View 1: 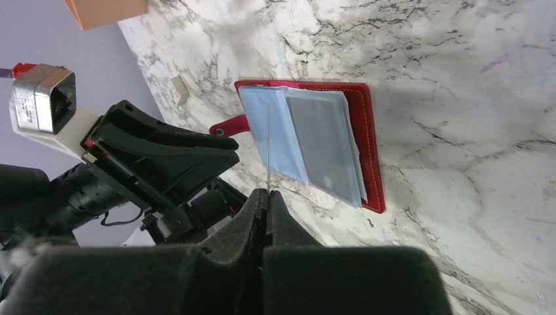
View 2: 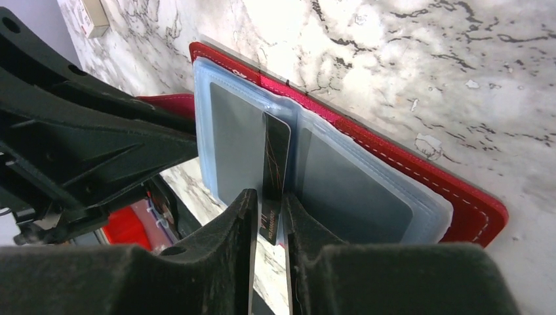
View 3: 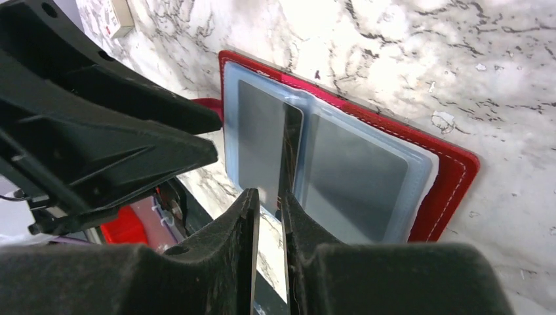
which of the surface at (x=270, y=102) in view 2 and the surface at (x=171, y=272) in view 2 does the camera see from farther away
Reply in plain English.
The farther one is the surface at (x=270, y=102) in view 2.

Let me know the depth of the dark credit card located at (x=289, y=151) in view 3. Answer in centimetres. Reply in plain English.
16.1 cm.

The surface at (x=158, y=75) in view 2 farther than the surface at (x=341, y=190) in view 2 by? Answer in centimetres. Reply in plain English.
12.7 cm.

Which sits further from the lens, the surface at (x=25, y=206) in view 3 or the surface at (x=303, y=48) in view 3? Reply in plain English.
That would be the surface at (x=25, y=206) in view 3.

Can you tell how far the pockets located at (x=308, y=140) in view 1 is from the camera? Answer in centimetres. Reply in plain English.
Estimated at 23.1 cm.

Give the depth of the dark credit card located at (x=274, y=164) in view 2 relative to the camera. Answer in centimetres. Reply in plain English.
The camera is 13.3 cm from the dark credit card located at (x=274, y=164) in view 2.

